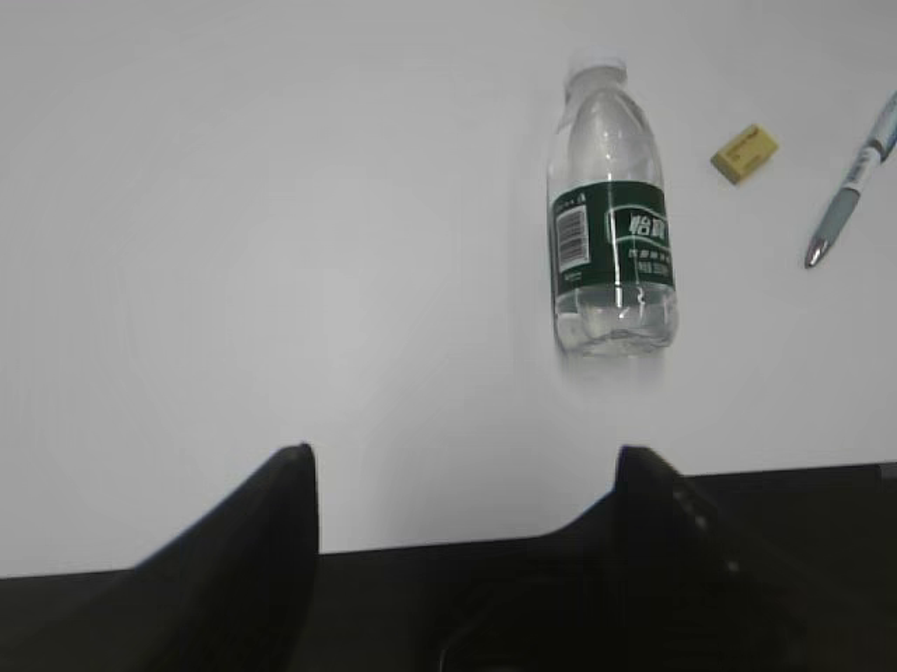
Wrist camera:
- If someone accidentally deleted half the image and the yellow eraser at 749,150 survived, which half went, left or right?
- Left
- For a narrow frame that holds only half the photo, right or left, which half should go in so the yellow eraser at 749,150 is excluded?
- Left
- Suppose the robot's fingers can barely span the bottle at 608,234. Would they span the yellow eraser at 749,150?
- Yes
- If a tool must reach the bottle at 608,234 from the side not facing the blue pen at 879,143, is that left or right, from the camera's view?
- Left
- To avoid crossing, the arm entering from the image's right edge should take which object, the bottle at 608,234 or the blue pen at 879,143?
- The blue pen
